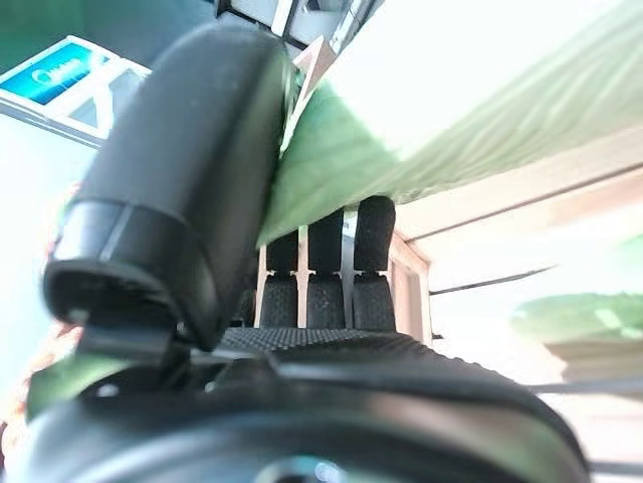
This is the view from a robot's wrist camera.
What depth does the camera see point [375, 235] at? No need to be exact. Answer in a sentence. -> The estimated depth of point [375, 235] from the camera is 12 centimetres.
